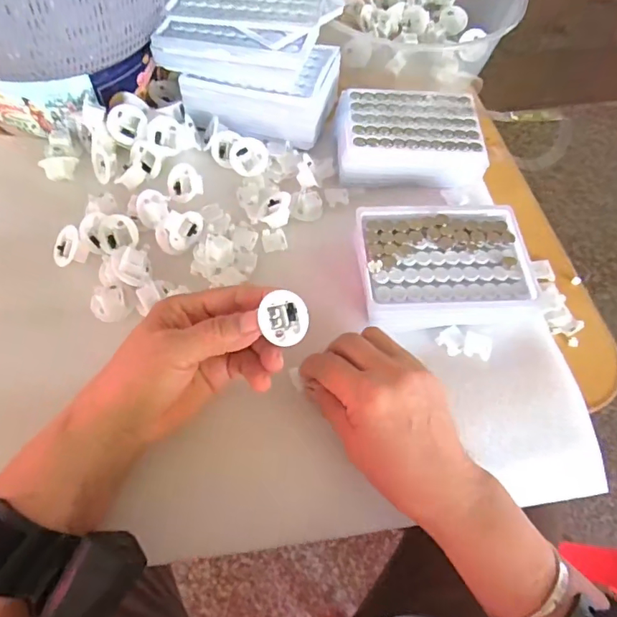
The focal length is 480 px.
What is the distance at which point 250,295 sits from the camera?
0.300 m

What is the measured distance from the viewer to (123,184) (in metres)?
0.425

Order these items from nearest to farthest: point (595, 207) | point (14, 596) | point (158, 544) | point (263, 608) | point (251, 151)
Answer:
point (14, 596), point (158, 544), point (251, 151), point (263, 608), point (595, 207)

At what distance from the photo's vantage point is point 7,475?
0.878 feet

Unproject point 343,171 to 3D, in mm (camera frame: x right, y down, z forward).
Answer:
(32, -124, 438)

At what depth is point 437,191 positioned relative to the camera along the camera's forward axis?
0.448 meters

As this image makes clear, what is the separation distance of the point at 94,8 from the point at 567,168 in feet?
4.806

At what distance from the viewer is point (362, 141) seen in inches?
16.76

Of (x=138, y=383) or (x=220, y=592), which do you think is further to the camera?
(x=220, y=592)

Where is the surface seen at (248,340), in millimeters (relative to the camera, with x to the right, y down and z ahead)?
(-35, 19, 285)

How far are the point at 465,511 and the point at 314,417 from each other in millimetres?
110

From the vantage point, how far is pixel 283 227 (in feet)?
1.373

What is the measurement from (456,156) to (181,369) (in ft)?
0.993

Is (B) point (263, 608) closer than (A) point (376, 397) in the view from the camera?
No

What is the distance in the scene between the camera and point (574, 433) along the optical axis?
1.119ft

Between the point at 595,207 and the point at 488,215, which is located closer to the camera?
the point at 488,215

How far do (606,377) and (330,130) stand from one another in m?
0.323

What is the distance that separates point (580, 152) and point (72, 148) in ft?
4.926

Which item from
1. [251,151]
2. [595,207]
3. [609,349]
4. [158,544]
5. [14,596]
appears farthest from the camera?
[595,207]

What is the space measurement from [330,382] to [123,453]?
0.431 ft

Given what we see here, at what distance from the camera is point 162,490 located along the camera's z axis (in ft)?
1.002

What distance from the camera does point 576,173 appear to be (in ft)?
4.730

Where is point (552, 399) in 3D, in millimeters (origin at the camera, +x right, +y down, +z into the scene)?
(177, 66, 351)
